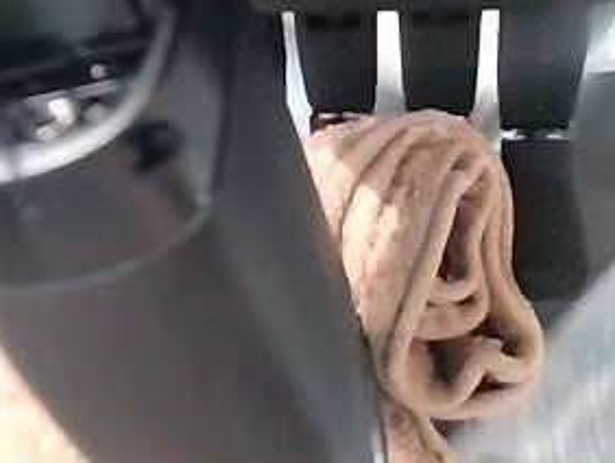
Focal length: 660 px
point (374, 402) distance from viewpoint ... 9.3 cm.
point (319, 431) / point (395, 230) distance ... 3.0 cm.
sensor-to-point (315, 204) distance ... 7.8 cm.
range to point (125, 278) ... 6.3 cm.
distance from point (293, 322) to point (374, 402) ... 2.6 cm.
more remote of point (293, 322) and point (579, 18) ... Point (579, 18).
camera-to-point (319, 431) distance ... 8.4 cm.
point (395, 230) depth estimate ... 9.5 cm.
